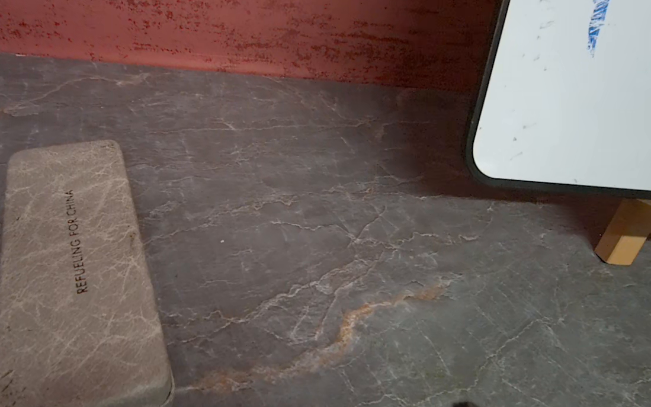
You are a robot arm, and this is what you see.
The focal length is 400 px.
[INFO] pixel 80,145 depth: 0.227 m
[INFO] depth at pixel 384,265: 0.272 m
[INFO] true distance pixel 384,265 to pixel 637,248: 0.183 m
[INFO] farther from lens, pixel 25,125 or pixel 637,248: Pixel 637,248
